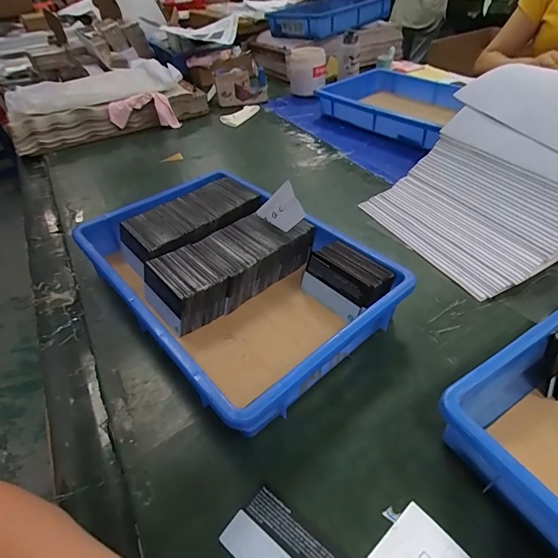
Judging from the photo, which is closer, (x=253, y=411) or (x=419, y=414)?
(x=253, y=411)

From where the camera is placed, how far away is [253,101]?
96.8cm

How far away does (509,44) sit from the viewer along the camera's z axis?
41.18 inches

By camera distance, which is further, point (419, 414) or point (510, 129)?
point (510, 129)

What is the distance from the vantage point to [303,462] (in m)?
0.315

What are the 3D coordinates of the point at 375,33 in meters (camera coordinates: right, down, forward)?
(0.303, -0.770, 1.161)

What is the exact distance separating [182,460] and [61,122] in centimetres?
77.2

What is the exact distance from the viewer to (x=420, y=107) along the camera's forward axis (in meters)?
0.943

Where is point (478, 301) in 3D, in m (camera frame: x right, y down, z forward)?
(0.235, 0.027, 0.436)

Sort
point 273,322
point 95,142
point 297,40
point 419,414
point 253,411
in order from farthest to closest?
point 297,40, point 95,142, point 273,322, point 419,414, point 253,411

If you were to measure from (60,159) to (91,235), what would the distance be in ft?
1.286

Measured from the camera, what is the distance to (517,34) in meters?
1.034

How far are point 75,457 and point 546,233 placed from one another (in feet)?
1.870

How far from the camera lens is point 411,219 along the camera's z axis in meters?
0.547

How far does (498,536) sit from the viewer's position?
264mm

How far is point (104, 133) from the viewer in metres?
0.817

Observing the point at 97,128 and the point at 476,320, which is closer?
the point at 476,320

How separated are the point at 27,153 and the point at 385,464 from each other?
892 millimetres

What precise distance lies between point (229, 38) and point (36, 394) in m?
1.316

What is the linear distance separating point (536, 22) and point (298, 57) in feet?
2.143

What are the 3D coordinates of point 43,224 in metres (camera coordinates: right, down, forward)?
(-0.383, -0.088, 0.600)

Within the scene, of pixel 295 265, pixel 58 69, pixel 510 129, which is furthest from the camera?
pixel 58 69

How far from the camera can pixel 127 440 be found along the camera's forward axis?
335mm
